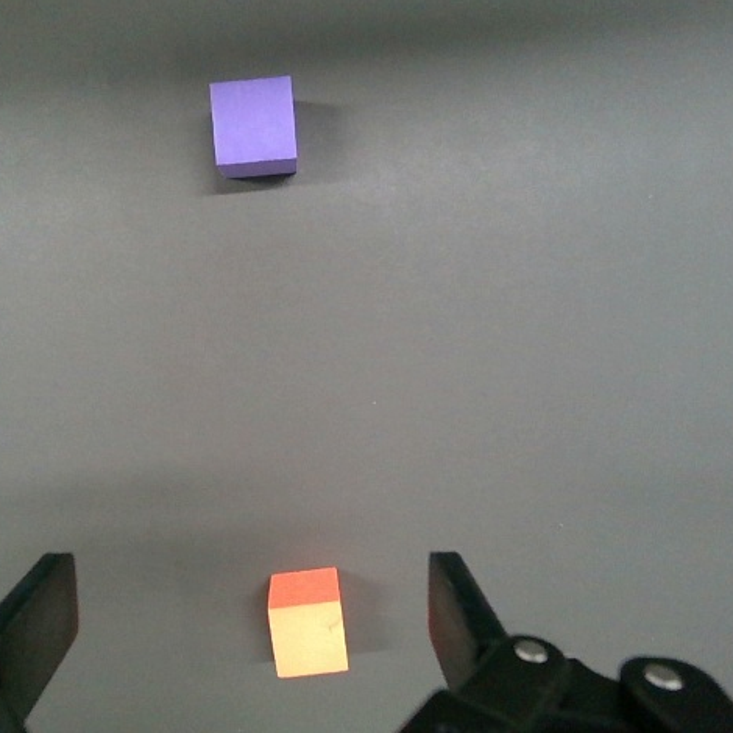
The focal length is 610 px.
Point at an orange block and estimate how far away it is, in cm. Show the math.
Position in the image: (304, 599)
Opposite edges: (271, 627), (342, 618)
Span in pixels = sqrt((342 - 271)^2 + (627 - 618)^2) = 72 px
True span: about 5.9 cm
Depth = focal length * true span / span in pixels = 610 * 5.9 / 72 = 50.0 cm
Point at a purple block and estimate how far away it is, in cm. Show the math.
Position in the image: (253, 109)
Opposite edges: (214, 130), (294, 124)
Span in pixels = sqrt((294 - 214)^2 + (130 - 124)^2) = 80 px
True span: about 6.0 cm
Depth = focal length * true span / span in pixels = 610 * 6.0 / 80 = 45.8 cm
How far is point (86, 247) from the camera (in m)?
0.523
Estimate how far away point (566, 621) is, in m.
0.553
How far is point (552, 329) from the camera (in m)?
0.520
